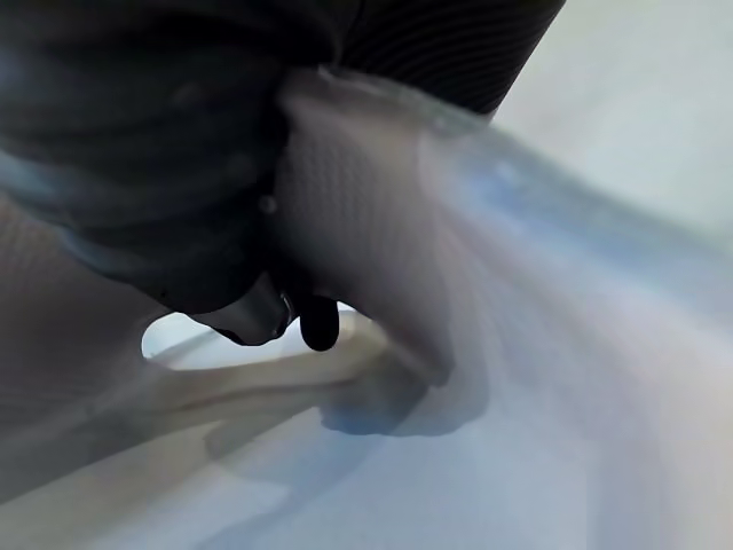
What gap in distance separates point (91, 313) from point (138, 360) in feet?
0.09

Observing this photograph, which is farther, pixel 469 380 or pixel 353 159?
pixel 469 380

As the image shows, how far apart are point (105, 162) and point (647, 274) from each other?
0.11m

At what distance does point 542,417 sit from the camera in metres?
0.09

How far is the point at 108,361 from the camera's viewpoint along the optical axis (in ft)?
0.38

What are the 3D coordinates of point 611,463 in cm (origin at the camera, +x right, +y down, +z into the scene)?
(5.9, 3.9, 8.2)

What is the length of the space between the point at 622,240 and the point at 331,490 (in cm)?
10.4

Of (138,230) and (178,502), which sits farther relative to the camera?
(178,502)

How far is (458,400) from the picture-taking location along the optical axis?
0.10 meters

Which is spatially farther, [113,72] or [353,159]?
[353,159]

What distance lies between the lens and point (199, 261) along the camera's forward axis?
7.2cm

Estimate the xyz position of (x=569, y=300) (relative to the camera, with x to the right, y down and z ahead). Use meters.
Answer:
(0.044, 0.002, 0.073)

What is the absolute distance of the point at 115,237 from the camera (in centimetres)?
6.2

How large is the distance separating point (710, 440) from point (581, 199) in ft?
0.21

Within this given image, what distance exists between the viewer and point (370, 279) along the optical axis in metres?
0.09

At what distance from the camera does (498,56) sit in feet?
0.23

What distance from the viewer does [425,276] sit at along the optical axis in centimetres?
7.9

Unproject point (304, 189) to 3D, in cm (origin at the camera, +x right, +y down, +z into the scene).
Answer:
(-0.9, -2.1, 7.3)

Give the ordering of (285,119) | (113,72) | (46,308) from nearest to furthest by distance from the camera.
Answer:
1. (113,72)
2. (285,119)
3. (46,308)

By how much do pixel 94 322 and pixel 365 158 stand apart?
9.3 cm

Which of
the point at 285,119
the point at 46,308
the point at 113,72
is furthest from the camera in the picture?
the point at 46,308

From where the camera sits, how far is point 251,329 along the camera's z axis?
96mm

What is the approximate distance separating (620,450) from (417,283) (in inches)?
2.31
